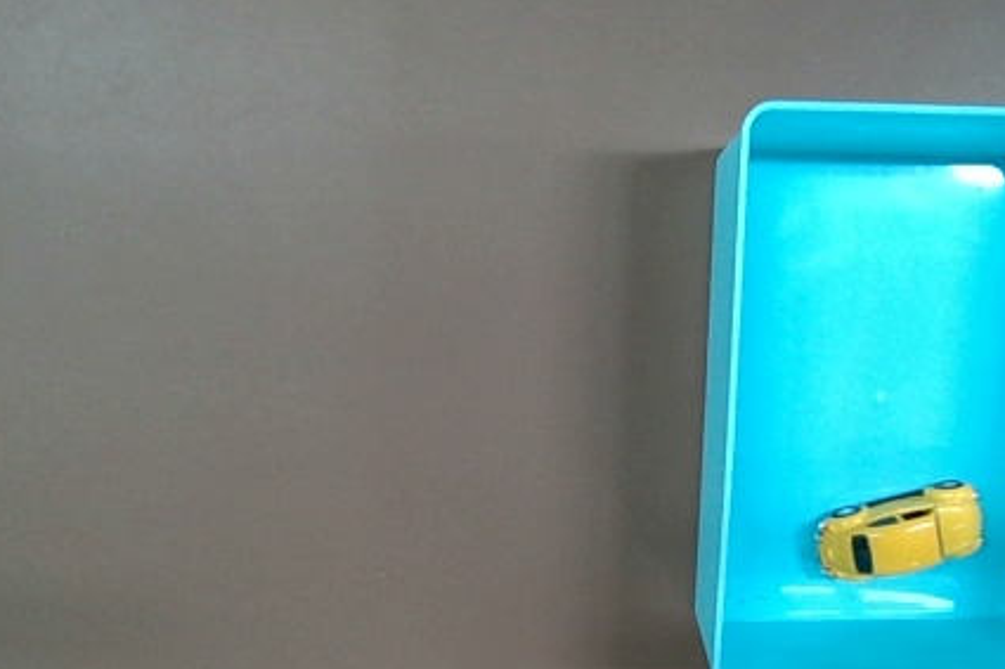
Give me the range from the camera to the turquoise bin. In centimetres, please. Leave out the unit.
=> 56.5
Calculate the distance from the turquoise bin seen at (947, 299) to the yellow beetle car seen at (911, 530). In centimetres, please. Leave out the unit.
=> 14.6
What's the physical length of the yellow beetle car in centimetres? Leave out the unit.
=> 10.0
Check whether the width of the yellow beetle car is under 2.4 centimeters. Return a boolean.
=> False
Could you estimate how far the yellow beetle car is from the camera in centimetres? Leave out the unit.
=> 55.7
